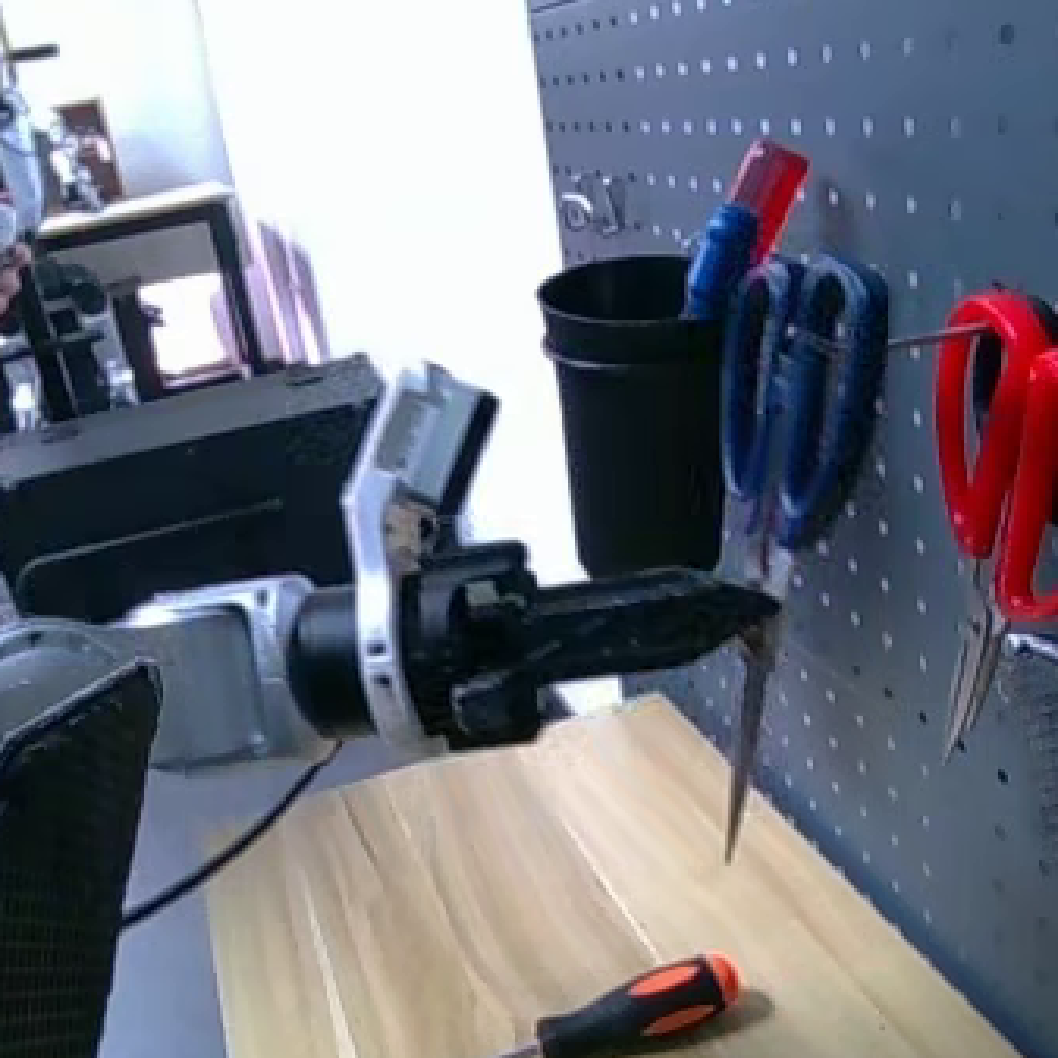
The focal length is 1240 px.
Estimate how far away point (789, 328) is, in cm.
45.0
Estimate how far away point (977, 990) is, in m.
0.508
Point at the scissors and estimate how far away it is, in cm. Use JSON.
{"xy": [1056, 397], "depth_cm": 30.6}
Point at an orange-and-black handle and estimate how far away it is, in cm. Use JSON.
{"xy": [685, 993], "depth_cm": 49.7}
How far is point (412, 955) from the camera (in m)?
0.583
